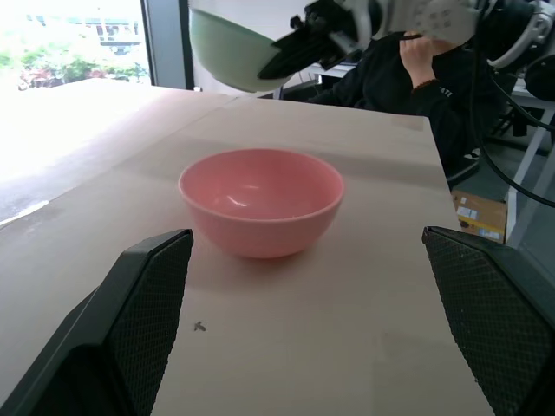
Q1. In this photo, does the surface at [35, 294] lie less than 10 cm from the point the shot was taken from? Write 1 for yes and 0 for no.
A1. 0

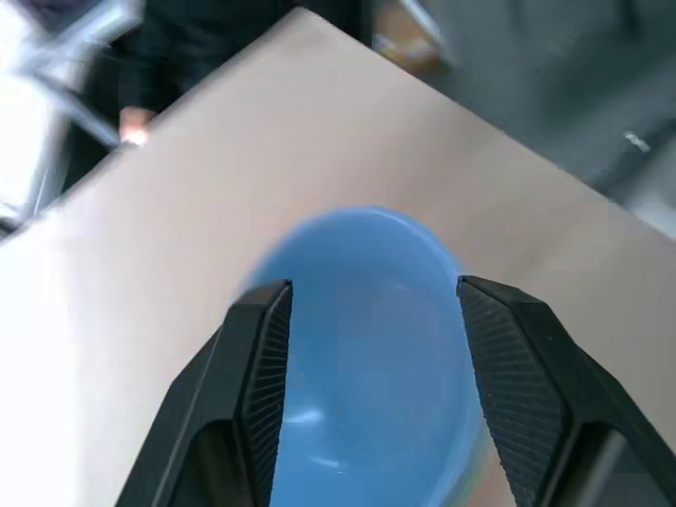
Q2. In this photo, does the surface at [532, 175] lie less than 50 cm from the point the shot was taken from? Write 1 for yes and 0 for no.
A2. 1

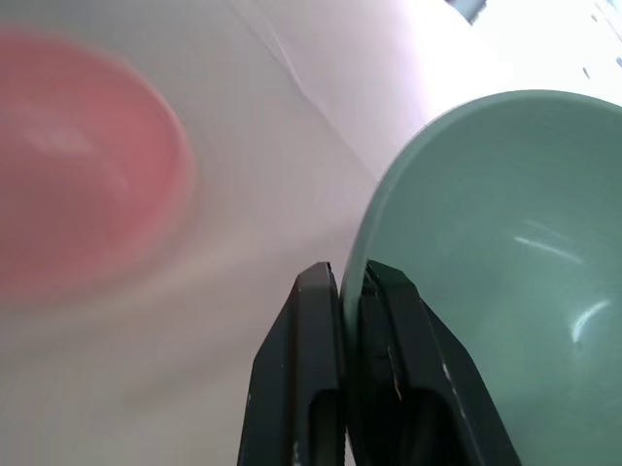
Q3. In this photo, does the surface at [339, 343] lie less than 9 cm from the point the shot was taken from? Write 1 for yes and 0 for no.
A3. 1

